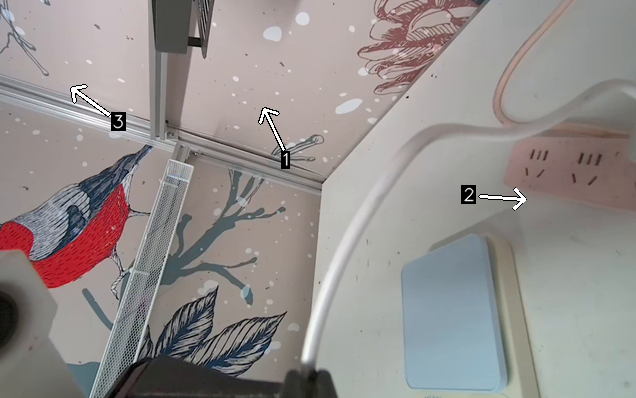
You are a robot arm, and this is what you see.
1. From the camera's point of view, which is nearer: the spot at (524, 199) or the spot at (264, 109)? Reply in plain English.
Out of the spot at (524, 199) and the spot at (264, 109), closest to the camera is the spot at (524, 199).
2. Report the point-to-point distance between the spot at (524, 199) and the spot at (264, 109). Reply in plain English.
The spot at (524, 199) and the spot at (264, 109) sit about 55.0 centimeters from each other.
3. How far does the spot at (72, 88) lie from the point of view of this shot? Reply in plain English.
The estimated depth of the spot at (72, 88) from the camera is 72.0 centimeters.
